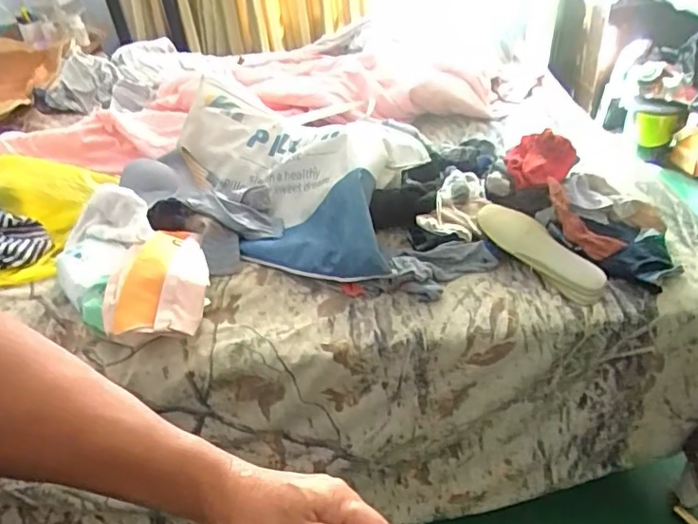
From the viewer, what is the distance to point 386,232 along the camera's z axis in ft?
3.443

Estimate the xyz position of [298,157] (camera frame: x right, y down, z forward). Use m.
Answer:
(-0.103, -0.213, 1.139)

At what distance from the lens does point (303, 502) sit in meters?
0.383

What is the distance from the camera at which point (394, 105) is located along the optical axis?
4.628ft

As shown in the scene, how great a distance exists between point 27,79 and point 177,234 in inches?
50.71

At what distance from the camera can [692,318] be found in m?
0.900

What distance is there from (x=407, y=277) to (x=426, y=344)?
0.395 feet

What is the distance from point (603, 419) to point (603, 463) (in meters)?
0.201

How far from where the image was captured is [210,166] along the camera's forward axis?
125.3cm

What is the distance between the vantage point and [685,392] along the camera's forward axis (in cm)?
98.8

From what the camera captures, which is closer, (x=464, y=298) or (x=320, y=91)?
(x=464, y=298)

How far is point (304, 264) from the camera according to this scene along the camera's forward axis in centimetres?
99.4

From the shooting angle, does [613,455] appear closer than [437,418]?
No

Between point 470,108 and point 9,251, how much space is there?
1.134 m

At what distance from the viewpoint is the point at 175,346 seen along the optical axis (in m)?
0.938

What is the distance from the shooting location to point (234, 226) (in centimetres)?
104.3

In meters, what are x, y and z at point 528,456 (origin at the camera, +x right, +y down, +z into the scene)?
(0.343, 0.370, 1.071)

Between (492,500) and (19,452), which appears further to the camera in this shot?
(492,500)

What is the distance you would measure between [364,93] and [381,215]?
1.490ft

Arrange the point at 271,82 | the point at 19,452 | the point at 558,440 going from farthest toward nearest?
1. the point at 271,82
2. the point at 558,440
3. the point at 19,452

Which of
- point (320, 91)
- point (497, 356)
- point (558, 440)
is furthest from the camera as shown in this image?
point (320, 91)

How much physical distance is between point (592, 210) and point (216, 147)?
775 mm

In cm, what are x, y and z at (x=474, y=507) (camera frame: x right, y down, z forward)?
(26.1, 51.0, 116.6)
